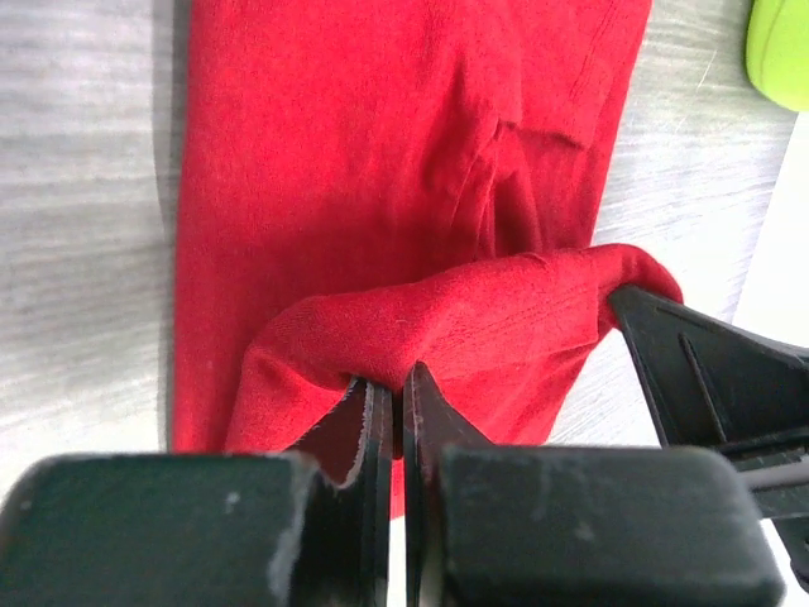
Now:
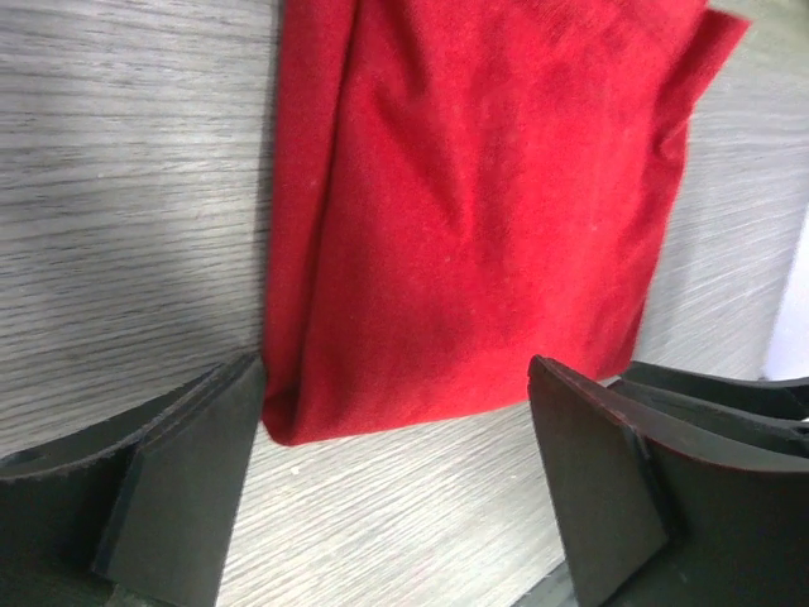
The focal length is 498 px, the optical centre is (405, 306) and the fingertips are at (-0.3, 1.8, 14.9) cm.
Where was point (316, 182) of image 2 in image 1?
[212, 367]
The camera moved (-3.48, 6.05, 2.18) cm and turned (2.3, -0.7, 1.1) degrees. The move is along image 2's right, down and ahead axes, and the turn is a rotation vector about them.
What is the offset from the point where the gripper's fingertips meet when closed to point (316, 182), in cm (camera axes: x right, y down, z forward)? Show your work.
In image 1: (212, 367)
Lens distortion: small
With the camera's turn undone = (212, 367) rotated by (-2.3, 0.7, -1.1) degrees = (219, 391)
Disparity in y = 391 − 182 = 209 px
Pixels from centre = 391 − 306 = 85 px
Depth = (focal length × move down − pixels from centre × move ahead) / disparity = (498 × 6.05 − 85 × 2.18) / 209 = (3012.9 − 185.3) / 209 = 2827.6 / 209 = 13.5 cm
Right of the camera = (x − centre x) × depth / focal length = (316 − 405) × 13.5 / 498 = -2.4 cm
Down from the camera = (y − centre y) × depth / focal length = (182 − 306) × 13.5 / 498 = -3.4 cm
Offset = (right, down, depth) − fingertips = (-2.4, -3.4, 13.5) − (-0.3, 1.8, 14.9) = (-2.1, -5.2, -1.4) cm
Would closing now pinch that exact spot? no
